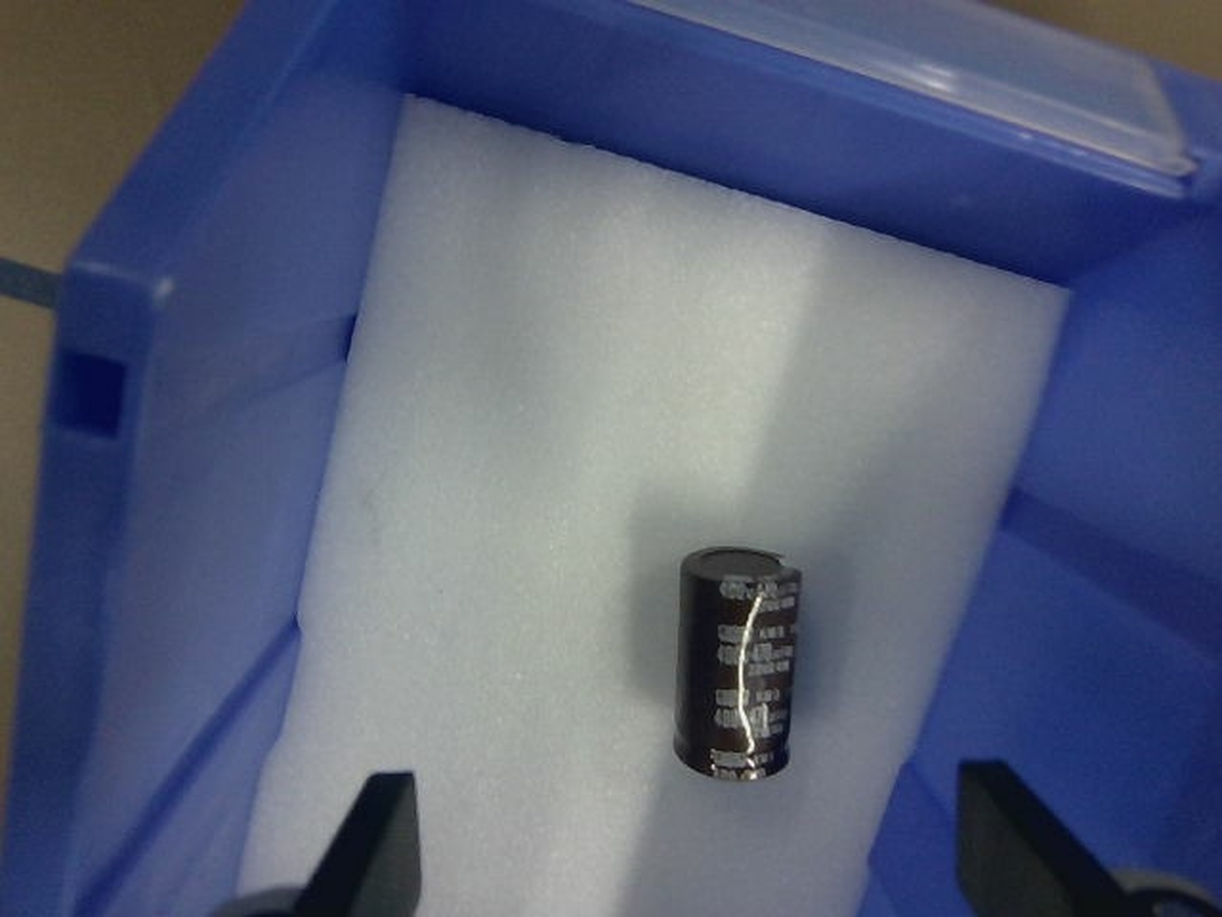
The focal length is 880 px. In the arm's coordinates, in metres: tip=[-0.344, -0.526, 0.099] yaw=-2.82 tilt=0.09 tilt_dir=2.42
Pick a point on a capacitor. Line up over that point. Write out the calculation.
Capacitor: pixel (739, 597)
Going straight down, the gripper lands at: (640, 595)
Offset right in the picture ≈ 0.024 m
Offset up in the picture ≈ 0.010 m
Picture right, in the arm's axes = (cos(yaw), sin(yaw)) = (cos(-2.82), sin(-2.82)) = (-0.949, -0.316)
Picture up, in the arm's axes = (-sin(yaw), cos(yaw)) = (0.316, -0.949)
Move = offset right × picture right + offset up × picture up = 0.024 × (-0.949, -0.316) + 0.010 × (0.316, -0.949) = (-0.020, -0.017) m
Target = tip + move = (-0.344, -0.526) + (-0.020, -0.017) = (-0.364, -0.543) m
Length of the move = √((-0.020)² + (-0.017)²) = 0.026 m
Lined up already (within 0.02 m)? 0.026 ≥ 0.02, so no
